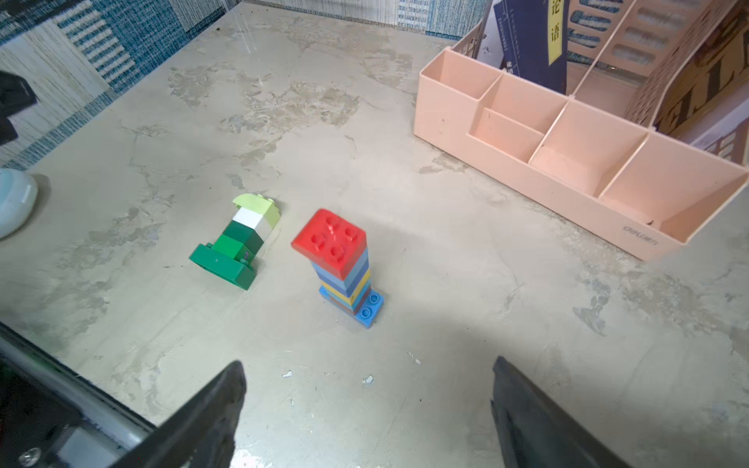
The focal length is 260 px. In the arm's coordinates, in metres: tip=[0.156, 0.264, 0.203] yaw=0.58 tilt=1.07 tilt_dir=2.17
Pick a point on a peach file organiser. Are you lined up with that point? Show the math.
Peach file organiser: pixel (578, 150)
Going straight down, the gripper lands at: (376, 408)
Gap right in the picture ≈ 0.250 m
Gap up in the picture ≈ 0.248 m
Picture right, in the arm's axes = (cos(yaw), sin(yaw)) = (cos(0.58), sin(0.58)) = (0.836, 0.548)
Picture up, in the arm's axes = (-sin(yaw), cos(yaw)) = (-0.548, 0.836)
Move = gap right × picture right + gap up × picture up = 0.250 × (0.836, 0.548) + 0.248 × (-0.548, 0.836) = (0.073, 0.344) m
Goal = tip + move = (0.156, 0.264) + (0.073, 0.344) = (0.229, 0.608) m
Distance to move = √(0.073² + 0.344²) = 0.352 m
Lined up (within 0.02 m)? 0.352 ≥ 0.02, so no
